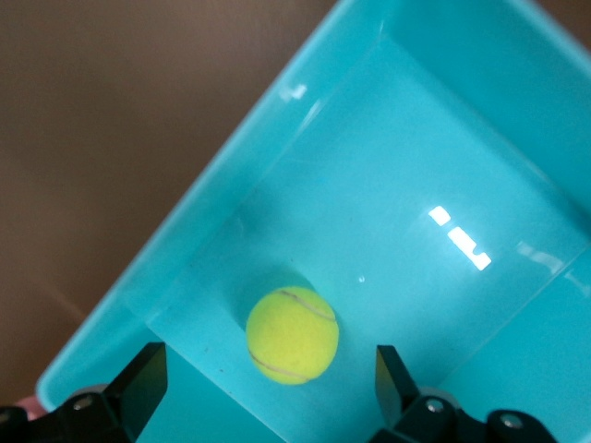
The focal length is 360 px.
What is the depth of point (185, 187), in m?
0.276
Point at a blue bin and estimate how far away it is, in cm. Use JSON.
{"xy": [404, 177], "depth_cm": 26.4}
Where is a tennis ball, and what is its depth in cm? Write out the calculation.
Position in the image: (292, 328)
Edge pixels: (292, 287), (292, 384)
Apparent span = 384 - 287 = 97 px
True span ≈ 6.2 cm
Depth = focal length · true span / apparent span = 360 · 6.2 / 97 = 23.0 cm
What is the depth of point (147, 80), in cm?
26.5
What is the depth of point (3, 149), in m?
0.281
